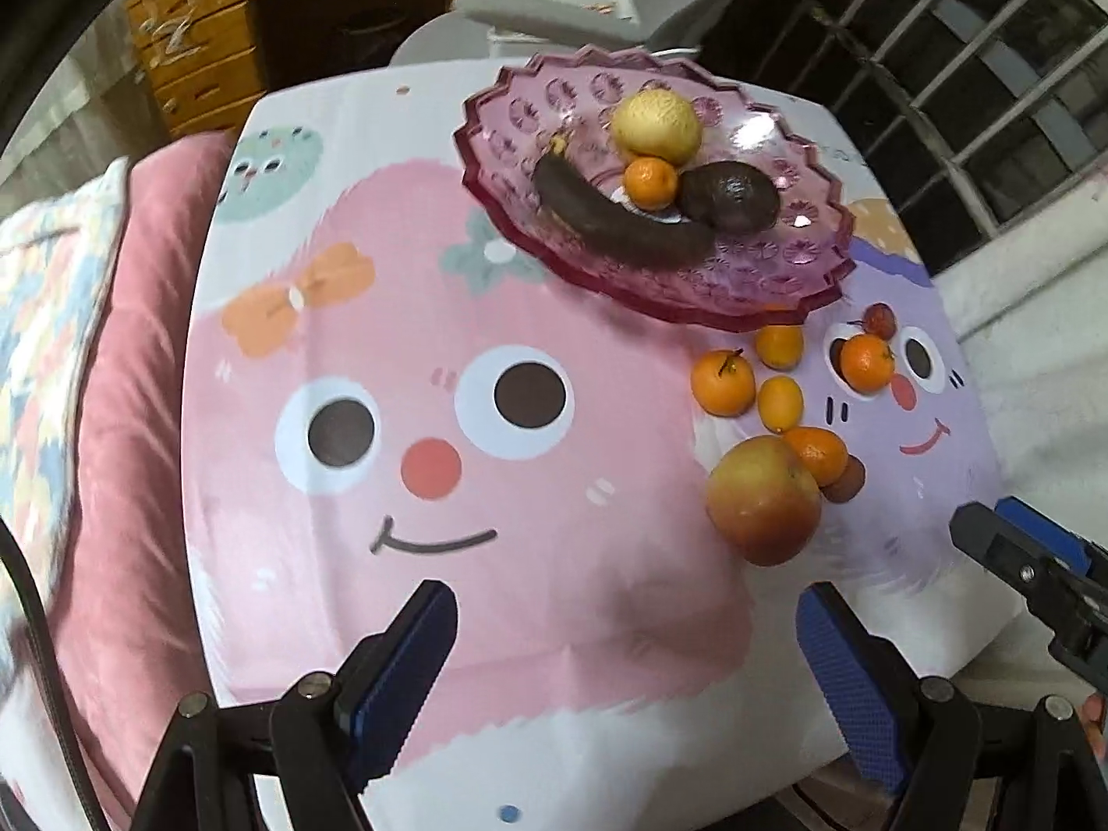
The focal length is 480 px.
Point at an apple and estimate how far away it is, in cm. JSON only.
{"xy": [764, 502], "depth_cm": 23.0}
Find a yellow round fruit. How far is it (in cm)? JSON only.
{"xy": [777, 344], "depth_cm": 29.8}
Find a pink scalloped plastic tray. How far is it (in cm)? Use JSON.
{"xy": [773, 277], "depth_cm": 29.4}
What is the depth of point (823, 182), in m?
0.304
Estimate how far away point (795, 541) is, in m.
0.236
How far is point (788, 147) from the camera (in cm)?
31.3
